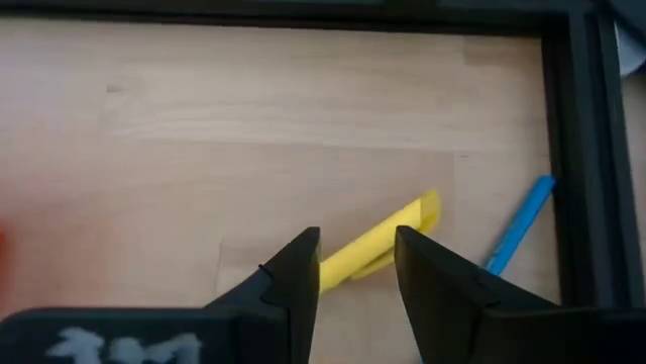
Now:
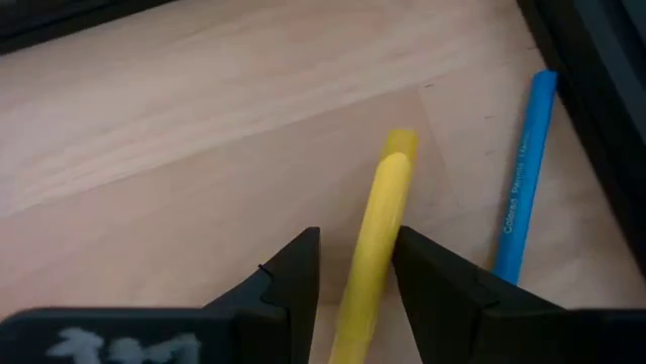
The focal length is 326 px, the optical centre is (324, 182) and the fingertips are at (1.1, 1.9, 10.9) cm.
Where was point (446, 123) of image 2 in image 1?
[466, 188]
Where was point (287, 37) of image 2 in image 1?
[372, 86]
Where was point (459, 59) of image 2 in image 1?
[492, 145]
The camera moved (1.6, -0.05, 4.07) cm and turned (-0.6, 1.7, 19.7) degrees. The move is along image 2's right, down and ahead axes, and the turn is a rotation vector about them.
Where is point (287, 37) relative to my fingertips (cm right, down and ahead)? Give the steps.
In image 1: (372, 86)
Lens distortion: small
Without the rotation = (372, 86) rotated by (0.6, -1.7, -19.7) degrees = (327, 74)
Parallax in x = 327 − 287 = 40 px
Pixels from centre = 327 − 324 = 3 px
Depth = (focal length × move right − pixels from centre × move ahead) ÷ parallax = (326 × 1.6 − 3 × 4.07) ÷ 40 = (521.6 − 12.21) ÷ 40 = 509.39 ÷ 40 = 12.7 cm
Right of the camera = (x − centre x) × depth ÷ focal length = (287 − 324) × 12.7 ÷ 326 = -1.4 cm
Down from the camera = (y − centre y) × depth ÷ focal length = (37 − 182) × 12.7 ÷ 326 = -5.6 cm
From the fingertips = (right, down, depth) − fingertips = (-1.4, -5.6, 12.7) − (1.1, 1.9, 10.9) = (-2.5, -7.5, 1.8) cm
If I closed now, would that point be between the fingertips? no
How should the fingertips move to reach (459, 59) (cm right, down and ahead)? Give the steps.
In image 1: (492, 145)
Lens distortion: small
Without the rotation = (492, 145) rotated by (0.6, -1.7, -19.7) degrees = (458, 90)
Parallax in y = 90 − 59 = 31 px
Pixels from centre = 90 − 182 = -92 px
Depth = (focal length × move down − pixels from centre × move ahead) ÷ parallax = (326 × (-0.05) − (-92) × 4.07) ÷ 31 = (-16.3 − (-374.44)) ÷ 31 = 358.14 ÷ 31 = 11.6 cm
Right of the camera = (x − centre x) × depth ÷ focal length = (459 − 324) × 11.6 ÷ 326 = 4.8 cm
Down from the camera = (y − centre y) × depth ÷ focal length = (59 − 182) × 11.6 ÷ 326 = -4.4 cm
From the fingertips = (right, down, depth) − fingertips = (4.8, -4.4, 11.6) − (1.1, 1.9, 10.9) = (3.7, -6.3, 0.7) cm
If I closed now, would that point be between the fingertips? no
